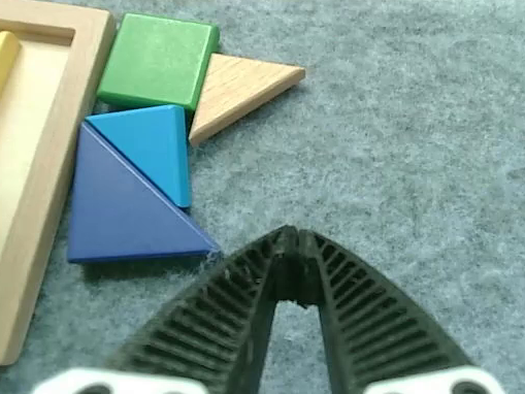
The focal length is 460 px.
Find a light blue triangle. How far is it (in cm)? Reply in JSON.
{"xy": [149, 135], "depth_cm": 15.5}
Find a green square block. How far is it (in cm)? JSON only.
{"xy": [158, 60], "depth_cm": 16.6}
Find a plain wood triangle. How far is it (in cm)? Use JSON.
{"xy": [238, 84], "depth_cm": 16.4}
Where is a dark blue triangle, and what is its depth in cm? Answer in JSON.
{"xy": [122, 218], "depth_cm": 14.8}
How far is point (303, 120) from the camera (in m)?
0.17
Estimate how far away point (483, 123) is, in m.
0.18
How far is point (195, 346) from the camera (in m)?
0.08
